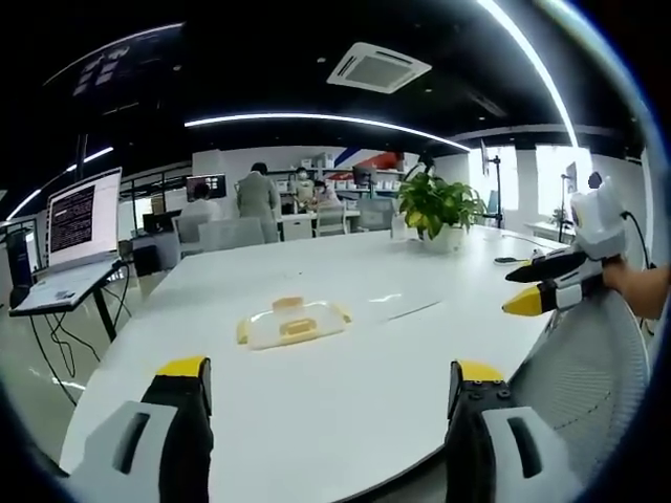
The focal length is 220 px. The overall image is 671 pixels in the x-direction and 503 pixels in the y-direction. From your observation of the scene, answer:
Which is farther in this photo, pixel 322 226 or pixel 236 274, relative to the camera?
pixel 322 226

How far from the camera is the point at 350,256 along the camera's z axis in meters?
0.869

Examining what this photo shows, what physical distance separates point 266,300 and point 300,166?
229.82 inches

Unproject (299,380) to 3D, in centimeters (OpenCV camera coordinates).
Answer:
(-4.0, 15.9, 26.1)

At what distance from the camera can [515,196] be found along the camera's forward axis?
12.077 ft

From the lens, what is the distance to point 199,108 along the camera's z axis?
267.1 cm

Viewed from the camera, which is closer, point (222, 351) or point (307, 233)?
point (222, 351)

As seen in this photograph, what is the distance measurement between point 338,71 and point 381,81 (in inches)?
24.51

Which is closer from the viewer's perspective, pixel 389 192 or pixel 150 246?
pixel 150 246

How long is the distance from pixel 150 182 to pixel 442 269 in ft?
21.058

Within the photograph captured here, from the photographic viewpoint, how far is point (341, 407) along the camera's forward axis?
0.706 feet

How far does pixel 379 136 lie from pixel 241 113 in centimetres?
391.7

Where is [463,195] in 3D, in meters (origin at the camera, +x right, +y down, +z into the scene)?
(0.520, -0.252, 0.721)

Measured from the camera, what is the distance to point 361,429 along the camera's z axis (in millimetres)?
182

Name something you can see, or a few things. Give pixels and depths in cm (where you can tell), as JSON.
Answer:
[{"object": "white table", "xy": [347, 419], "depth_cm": 19.6}, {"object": "clear container", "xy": [291, 321]}]

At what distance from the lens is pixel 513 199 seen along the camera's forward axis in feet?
12.308

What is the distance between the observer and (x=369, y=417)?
0.197 meters

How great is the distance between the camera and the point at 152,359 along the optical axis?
261 millimetres
